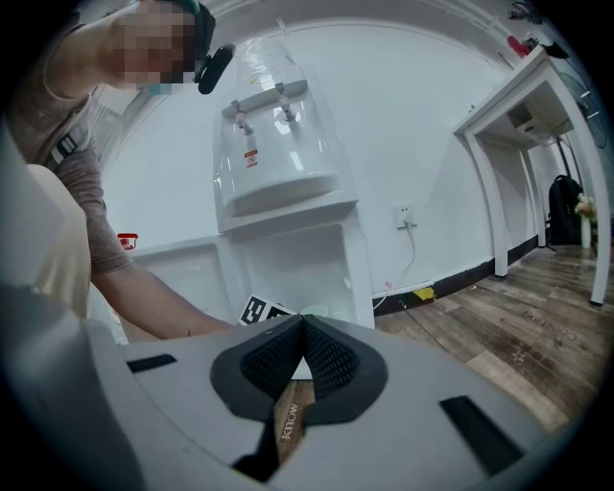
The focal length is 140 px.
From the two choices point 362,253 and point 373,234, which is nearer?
point 362,253

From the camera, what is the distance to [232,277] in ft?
0.980

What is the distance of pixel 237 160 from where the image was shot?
0.309 m

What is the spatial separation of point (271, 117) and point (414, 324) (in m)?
0.772

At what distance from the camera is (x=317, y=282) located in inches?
18.13

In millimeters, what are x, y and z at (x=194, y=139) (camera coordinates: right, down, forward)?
(-688, -622, 630)

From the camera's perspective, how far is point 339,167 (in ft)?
0.819

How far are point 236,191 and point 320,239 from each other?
276 mm

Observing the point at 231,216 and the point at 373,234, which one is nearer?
the point at 231,216

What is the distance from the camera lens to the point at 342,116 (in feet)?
1.697

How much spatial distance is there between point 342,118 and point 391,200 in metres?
0.425

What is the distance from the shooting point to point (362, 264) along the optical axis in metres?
0.286

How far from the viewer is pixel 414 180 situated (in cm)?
48.4

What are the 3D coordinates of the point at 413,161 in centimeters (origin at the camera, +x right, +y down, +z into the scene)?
(43.8, -33.8, 48.2)

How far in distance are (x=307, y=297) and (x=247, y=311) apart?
0.827ft

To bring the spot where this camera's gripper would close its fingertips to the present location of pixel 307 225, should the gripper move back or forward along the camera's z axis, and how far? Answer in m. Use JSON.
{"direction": "forward", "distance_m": 0.189}

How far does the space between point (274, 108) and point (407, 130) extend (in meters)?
0.583

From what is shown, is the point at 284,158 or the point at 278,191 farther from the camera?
the point at 284,158

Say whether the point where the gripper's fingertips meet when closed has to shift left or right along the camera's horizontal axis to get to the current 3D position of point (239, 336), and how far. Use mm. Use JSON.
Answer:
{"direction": "left", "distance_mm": 31}

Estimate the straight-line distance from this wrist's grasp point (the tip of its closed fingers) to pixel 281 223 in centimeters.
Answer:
20.7

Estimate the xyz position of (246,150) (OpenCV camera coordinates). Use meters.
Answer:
(-0.154, -0.229, 0.308)

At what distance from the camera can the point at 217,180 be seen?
11.51 inches

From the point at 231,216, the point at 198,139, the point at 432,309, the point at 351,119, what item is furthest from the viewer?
the point at 198,139

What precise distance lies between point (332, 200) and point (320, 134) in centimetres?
16.0

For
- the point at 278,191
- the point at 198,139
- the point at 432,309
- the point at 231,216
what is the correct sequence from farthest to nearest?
the point at 198,139
the point at 432,309
the point at 231,216
the point at 278,191

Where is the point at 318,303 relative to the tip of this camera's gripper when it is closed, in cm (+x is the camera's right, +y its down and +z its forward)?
(4.0, 15.1, 35.4)

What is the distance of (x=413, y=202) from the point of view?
1.602 feet
